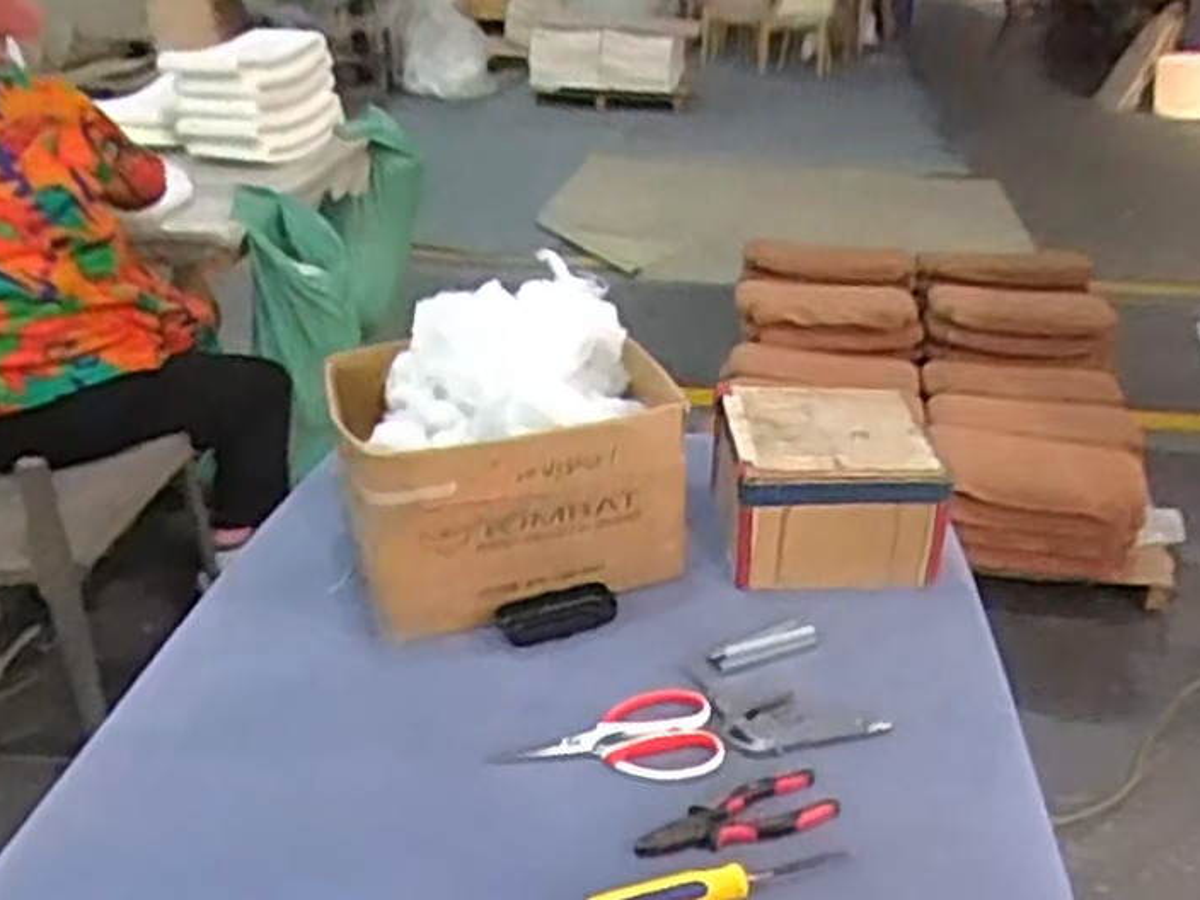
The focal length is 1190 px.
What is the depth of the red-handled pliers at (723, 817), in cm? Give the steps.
Edge pixels: (632, 851), (836, 799)
Actual size across the view ≈ 15.7 cm
Apparent size = √((836 - 632)² + (851 - 799)²) = 211 px
Depth = focal length · actual size / apparent size = 1190 · 15.7 / 211 = 88.5 cm
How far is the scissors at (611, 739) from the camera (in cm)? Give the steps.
Edge pixels: (497, 756), (726, 754)
Actual size across the view ≈ 18.7 cm
Apparent size = √((726 - 497)² + (756 - 754)²) = 229 px
Depth = focal length · actual size / apparent size = 1190 · 18.7 / 229 = 97.2 cm
